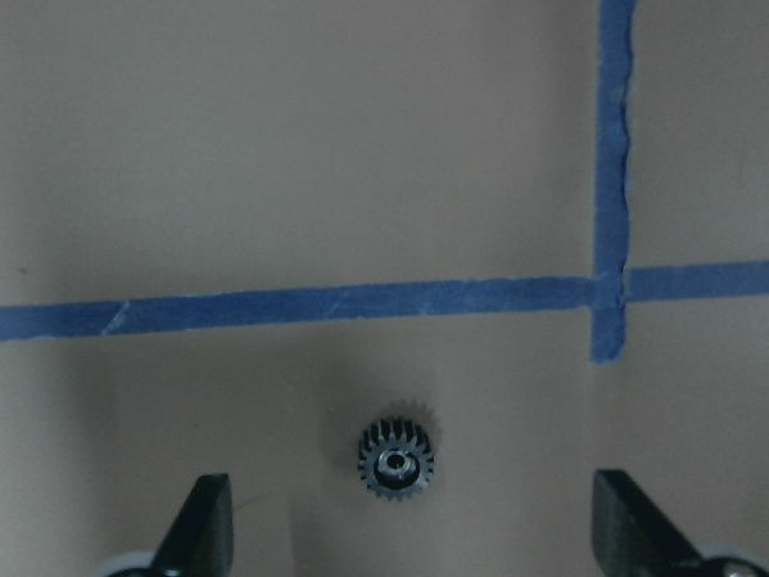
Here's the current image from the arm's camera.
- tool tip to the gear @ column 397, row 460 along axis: 1.3cm.
